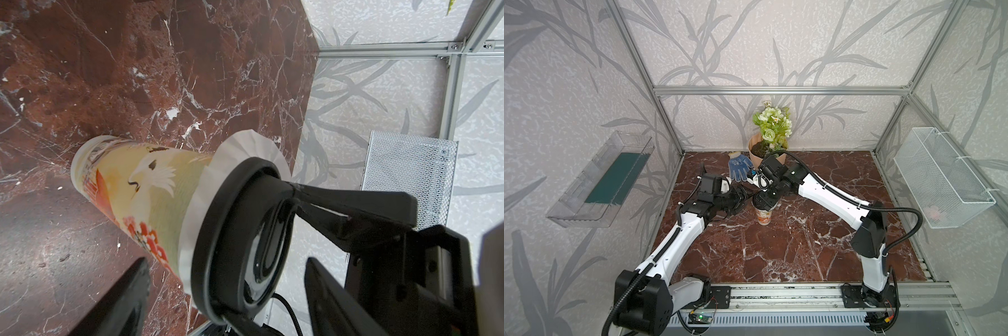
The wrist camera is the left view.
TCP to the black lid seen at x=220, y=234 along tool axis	0.8 in.
